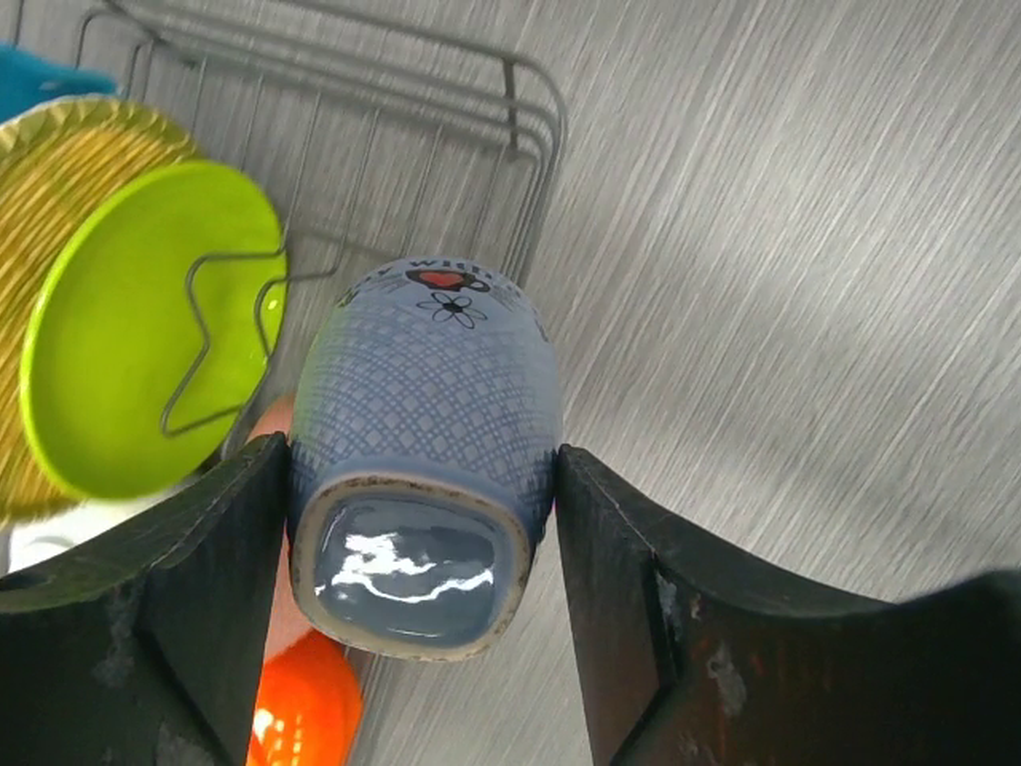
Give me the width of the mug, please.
A gripper closing on the mug needs an opening of about 2.0 in.
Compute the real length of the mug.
In real life, the mug is about 3.3 in long.
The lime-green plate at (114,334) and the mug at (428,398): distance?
The mug at (428,398) lies at a distance from the lime-green plate at (114,334) of about 7.1 in.
